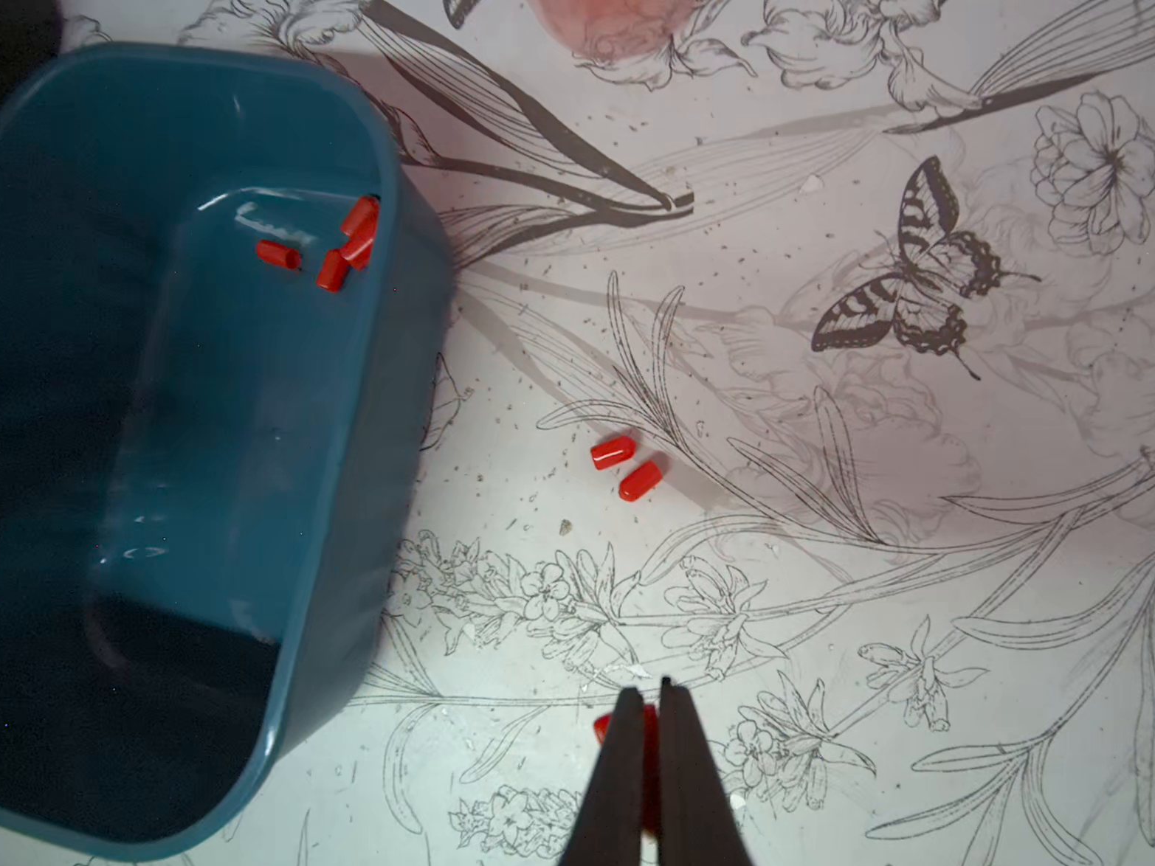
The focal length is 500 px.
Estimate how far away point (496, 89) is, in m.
0.235
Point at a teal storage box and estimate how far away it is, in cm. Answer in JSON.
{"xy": [195, 403], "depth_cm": 23.2}
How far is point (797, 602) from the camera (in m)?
0.200
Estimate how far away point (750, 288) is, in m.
0.214
